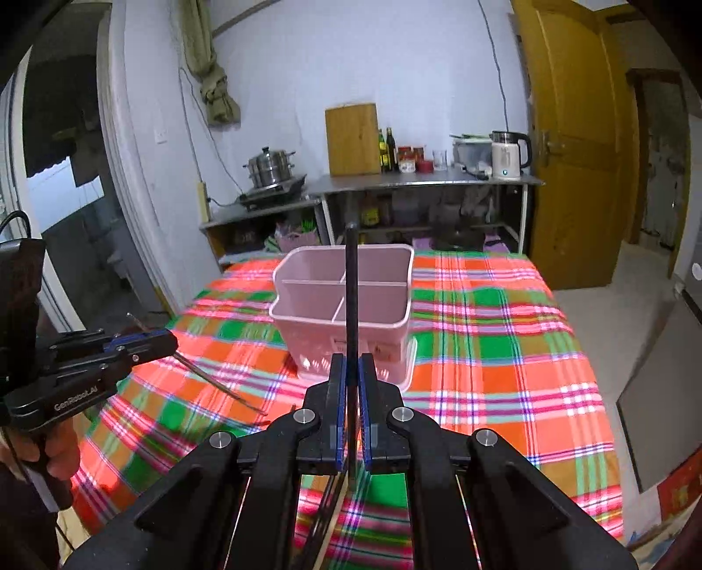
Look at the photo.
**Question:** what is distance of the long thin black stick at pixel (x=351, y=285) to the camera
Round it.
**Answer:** approx. 4 inches

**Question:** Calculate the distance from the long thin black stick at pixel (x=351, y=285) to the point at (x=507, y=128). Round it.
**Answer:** approx. 70 inches

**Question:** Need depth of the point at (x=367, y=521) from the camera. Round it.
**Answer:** approx. 7 inches

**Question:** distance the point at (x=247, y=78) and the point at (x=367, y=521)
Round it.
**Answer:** approx. 81 inches

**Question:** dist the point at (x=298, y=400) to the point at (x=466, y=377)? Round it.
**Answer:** approx. 8 inches

